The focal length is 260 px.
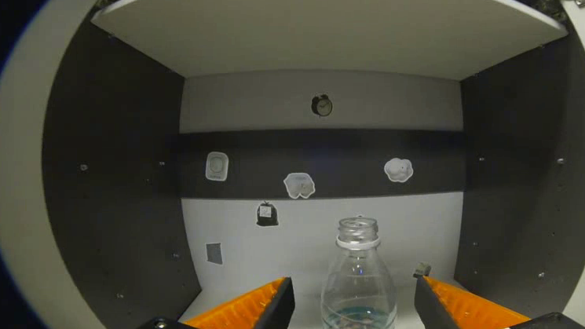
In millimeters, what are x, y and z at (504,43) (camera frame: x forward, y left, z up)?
(188, -242, 176)

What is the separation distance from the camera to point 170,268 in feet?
1.04

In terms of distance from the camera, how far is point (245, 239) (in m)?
0.39

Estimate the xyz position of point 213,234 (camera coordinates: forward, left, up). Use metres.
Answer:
(0.391, 0.137, -0.128)

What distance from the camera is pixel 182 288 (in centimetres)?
33.4

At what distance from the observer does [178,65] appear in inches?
13.04

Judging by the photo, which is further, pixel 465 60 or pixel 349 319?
pixel 465 60

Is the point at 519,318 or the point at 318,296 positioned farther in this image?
the point at 318,296

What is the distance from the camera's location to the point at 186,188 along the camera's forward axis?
392 mm

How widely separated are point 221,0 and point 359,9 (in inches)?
5.22

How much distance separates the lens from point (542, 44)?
146mm

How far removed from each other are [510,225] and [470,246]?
107 mm

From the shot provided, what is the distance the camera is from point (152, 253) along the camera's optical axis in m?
0.28

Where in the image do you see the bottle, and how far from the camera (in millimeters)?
(358, 305), 149 millimeters

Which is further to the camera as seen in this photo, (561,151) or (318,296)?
(318,296)

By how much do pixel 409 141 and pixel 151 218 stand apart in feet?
1.32

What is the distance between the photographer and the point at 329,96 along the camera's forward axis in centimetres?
37.1

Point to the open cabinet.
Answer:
(118, 199)

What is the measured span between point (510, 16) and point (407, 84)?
0.23 metres
